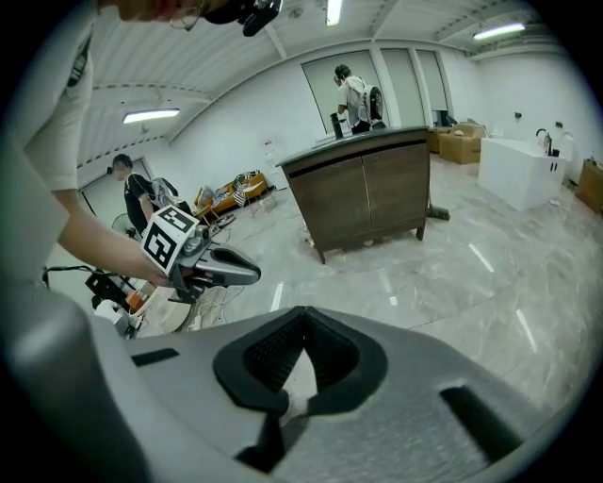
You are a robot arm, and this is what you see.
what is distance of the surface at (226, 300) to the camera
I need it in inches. ~44.0 inches
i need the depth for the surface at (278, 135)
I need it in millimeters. ~2891 millimeters
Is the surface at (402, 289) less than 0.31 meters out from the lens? No
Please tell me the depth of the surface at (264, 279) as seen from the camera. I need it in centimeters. ~118.2 centimeters
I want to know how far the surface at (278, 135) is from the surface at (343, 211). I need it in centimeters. ~316.3 centimeters
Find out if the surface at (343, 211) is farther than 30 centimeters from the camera Yes
